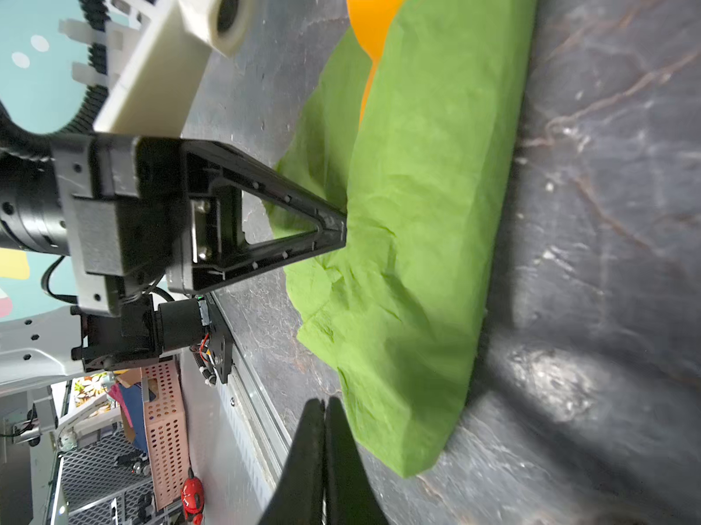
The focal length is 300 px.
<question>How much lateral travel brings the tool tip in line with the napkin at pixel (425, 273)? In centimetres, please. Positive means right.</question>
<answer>3.5</answer>
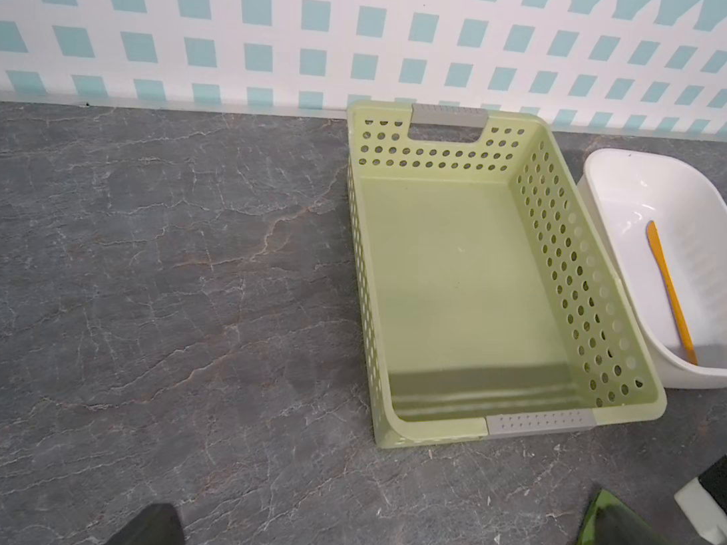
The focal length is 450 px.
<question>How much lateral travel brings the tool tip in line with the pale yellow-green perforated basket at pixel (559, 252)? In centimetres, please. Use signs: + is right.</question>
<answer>17.7</answer>
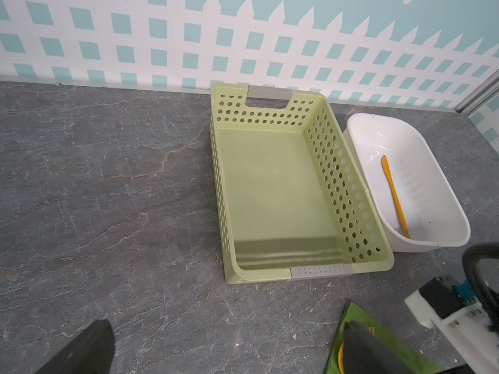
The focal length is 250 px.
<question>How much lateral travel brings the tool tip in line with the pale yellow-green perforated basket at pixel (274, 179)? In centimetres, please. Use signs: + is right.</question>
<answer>8.8</answer>
